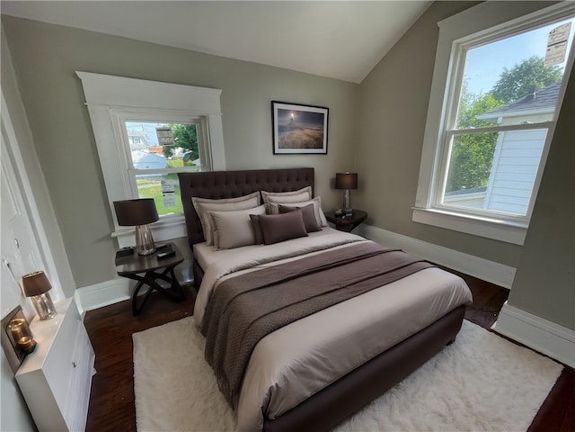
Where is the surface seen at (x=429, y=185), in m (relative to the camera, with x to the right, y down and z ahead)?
(1.75, -0.37, 2.93)

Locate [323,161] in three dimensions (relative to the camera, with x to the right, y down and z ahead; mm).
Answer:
(535, -800, 3488)

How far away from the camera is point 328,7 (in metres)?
2.29

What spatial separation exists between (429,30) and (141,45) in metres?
2.99

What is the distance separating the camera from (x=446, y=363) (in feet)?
5.32

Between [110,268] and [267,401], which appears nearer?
[267,401]

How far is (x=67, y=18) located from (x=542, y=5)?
3778 mm

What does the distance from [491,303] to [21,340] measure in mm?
3311

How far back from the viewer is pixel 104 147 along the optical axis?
6.90ft

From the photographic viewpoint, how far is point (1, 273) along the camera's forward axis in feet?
3.50

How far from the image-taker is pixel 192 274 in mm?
2734

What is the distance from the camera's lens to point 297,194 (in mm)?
2910

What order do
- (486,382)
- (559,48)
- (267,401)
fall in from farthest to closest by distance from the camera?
(559,48)
(486,382)
(267,401)

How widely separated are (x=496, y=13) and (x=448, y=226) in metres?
2.08

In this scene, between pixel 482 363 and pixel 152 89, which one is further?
pixel 152 89

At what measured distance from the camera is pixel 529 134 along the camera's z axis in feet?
7.18

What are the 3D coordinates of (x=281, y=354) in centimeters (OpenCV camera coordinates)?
(-3, 63, 108)

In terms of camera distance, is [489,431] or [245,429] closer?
[245,429]

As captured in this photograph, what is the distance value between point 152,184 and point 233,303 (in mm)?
1703

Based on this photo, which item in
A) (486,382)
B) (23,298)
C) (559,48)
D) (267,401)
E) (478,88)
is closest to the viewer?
(267,401)

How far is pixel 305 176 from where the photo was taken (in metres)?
3.24

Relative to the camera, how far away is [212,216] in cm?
229

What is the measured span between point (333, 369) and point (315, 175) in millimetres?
2689
